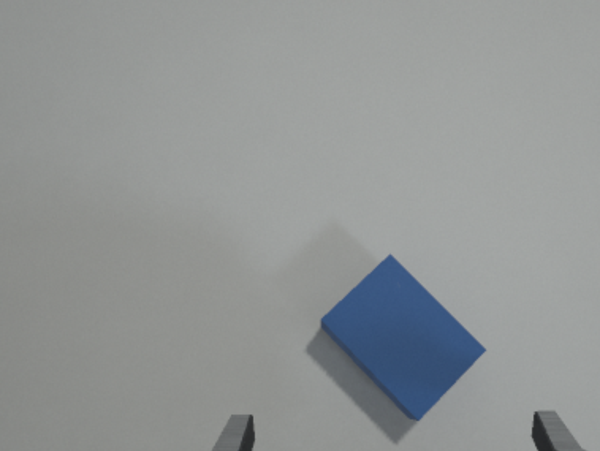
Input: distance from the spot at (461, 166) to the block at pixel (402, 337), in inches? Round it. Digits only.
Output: 3
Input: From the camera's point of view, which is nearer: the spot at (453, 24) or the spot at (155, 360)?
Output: spot at (155, 360)
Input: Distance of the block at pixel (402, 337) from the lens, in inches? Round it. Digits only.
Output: 7
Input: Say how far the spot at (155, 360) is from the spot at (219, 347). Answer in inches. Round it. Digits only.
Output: 1
